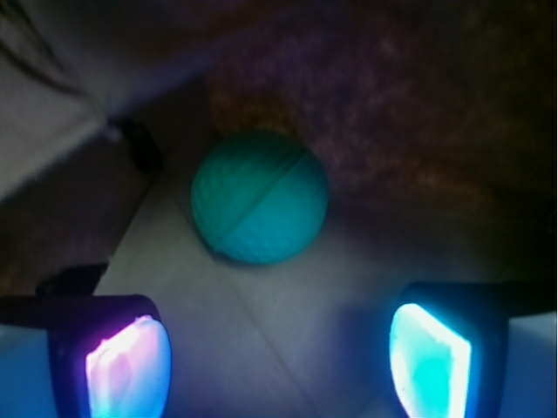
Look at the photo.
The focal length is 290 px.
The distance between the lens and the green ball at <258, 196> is 7.7 centimeters.
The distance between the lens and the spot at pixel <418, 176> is 10.2 centimeters.
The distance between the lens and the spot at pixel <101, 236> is 9.5 centimeters.
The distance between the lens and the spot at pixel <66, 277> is 8.6 centimeters.
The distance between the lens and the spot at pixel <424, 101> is 8.3 centimeters.
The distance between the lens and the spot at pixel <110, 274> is 9.5 centimeters.
